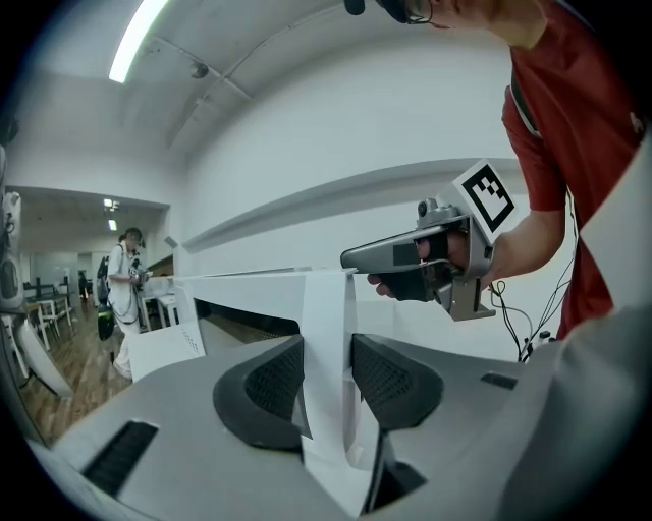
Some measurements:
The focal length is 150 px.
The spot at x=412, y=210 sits 80.6 cm from the camera.
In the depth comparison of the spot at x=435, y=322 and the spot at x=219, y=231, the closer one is the spot at x=435, y=322.
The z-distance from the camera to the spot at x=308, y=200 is 107.1 cm.
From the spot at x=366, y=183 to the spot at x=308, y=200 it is 42.6 cm.
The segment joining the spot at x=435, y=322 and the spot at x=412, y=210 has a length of 67.2 cm.
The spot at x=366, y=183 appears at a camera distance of 88.5 cm.
